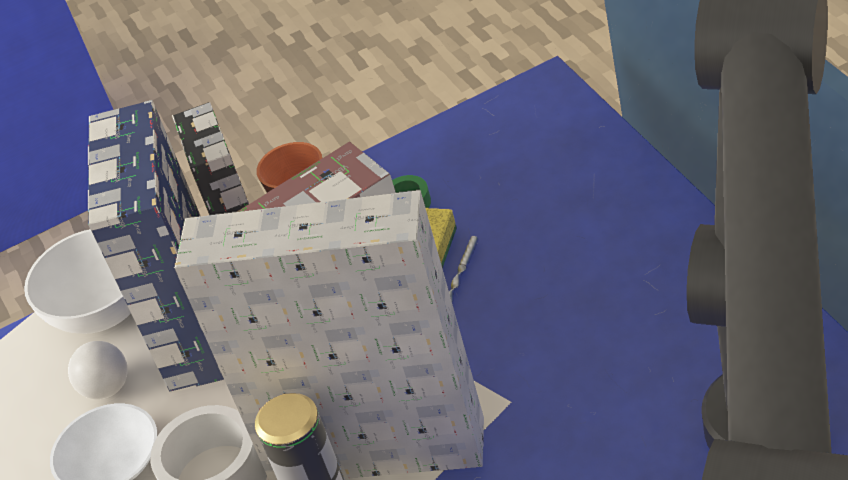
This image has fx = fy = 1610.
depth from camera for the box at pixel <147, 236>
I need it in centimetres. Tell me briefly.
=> 141 centimeters, roughly.
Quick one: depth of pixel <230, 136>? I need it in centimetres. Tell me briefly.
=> Depth: 325 centimeters.
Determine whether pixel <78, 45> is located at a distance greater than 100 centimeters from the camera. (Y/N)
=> Y
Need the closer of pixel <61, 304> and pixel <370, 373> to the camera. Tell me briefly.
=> Looks like pixel <370, 373>.
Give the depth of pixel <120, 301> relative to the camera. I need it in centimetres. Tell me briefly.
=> The camera is 158 centimeters from pixel <120, 301>.
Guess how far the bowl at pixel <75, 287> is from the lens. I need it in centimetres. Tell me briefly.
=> 167 centimeters.
